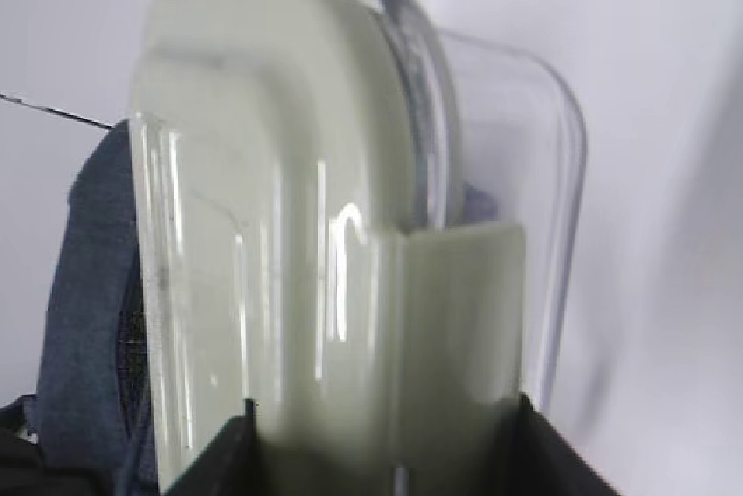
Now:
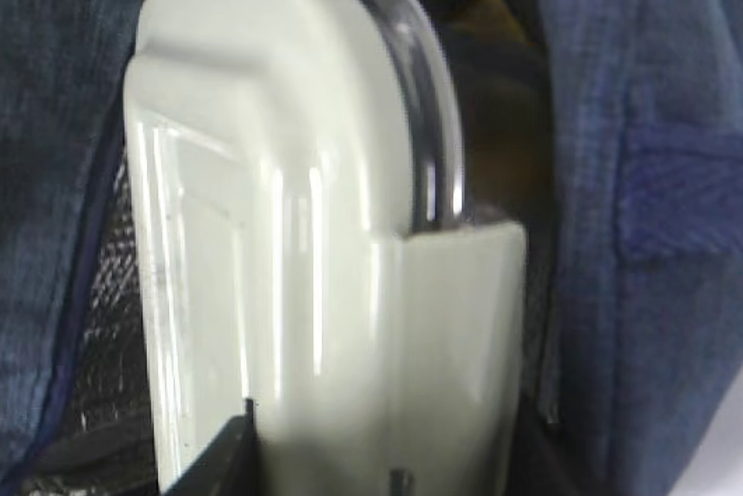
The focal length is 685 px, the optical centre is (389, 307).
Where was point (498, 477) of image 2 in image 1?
on the gripper
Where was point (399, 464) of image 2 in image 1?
moved
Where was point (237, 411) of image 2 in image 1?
moved
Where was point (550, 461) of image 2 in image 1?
on the gripper
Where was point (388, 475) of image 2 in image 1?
moved
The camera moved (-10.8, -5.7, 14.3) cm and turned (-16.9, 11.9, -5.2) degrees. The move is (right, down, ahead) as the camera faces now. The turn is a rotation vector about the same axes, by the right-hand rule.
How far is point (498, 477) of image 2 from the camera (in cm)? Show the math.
Same point in image 1: it moves with the camera, so can't triangulate
Estimated depth ≈ 10.4 cm
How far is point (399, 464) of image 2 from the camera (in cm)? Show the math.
Same point in image 1: it moved, so can't triangulate
Estimated depth ≈ 9.3 cm
